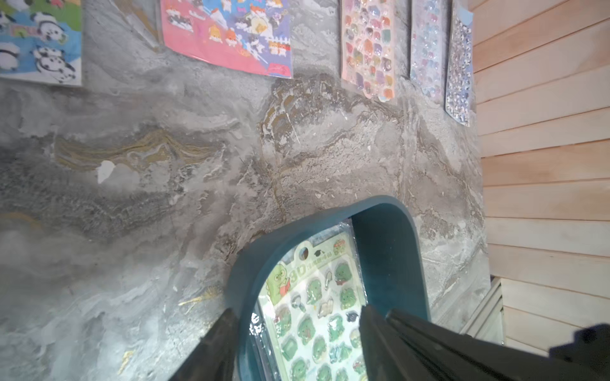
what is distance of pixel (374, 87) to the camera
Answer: Roughly 25.4 cm
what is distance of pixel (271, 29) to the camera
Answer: Roughly 17.6 cm
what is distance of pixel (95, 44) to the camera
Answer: Roughly 12.0 cm
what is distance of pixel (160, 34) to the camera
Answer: Roughly 13.6 cm
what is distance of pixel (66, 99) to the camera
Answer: Roughly 11.3 cm
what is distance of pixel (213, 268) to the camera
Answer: Roughly 15.3 cm
